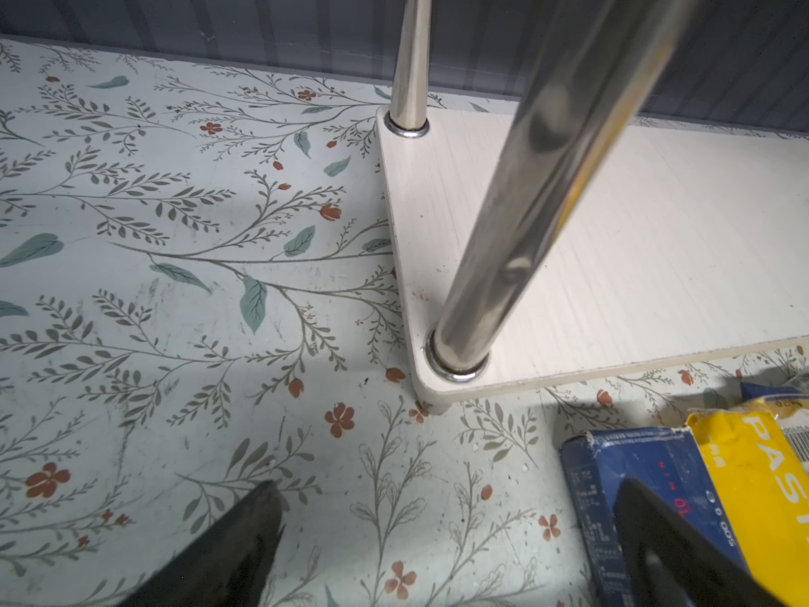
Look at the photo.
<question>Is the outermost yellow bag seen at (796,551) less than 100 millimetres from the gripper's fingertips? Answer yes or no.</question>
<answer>No</answer>
